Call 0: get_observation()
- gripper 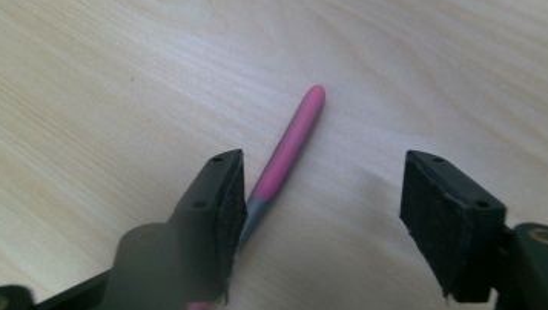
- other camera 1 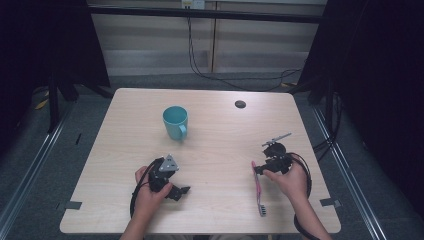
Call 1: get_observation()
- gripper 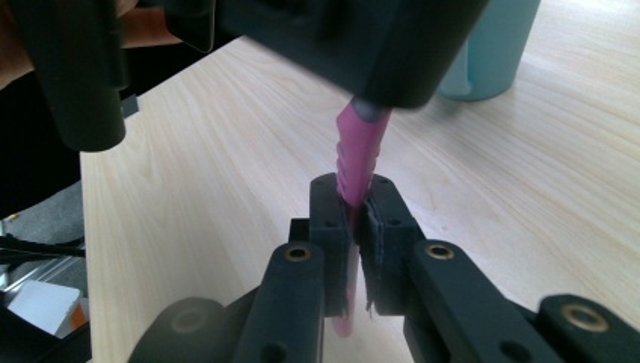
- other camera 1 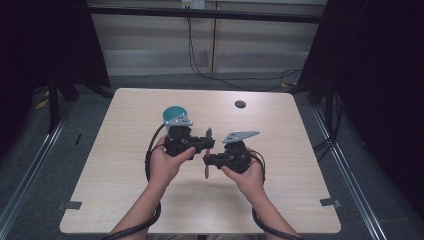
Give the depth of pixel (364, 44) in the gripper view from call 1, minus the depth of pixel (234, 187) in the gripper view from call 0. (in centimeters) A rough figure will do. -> -3 cm
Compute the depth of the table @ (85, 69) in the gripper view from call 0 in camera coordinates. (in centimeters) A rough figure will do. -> 15 cm
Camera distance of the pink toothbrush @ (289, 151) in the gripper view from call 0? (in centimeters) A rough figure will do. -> 13 cm
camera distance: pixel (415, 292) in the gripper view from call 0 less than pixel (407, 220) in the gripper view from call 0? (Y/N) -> N
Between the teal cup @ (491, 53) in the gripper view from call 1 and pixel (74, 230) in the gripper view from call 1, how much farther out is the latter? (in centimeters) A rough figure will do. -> 107 cm
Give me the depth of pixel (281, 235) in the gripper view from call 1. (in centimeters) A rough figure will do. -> 23 cm
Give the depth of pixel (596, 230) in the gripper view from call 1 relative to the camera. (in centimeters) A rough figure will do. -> 18 cm
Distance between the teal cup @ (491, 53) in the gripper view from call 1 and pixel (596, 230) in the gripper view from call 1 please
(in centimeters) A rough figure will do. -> 13 cm
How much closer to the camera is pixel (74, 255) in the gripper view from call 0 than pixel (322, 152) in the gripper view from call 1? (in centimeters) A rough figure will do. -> 13 cm
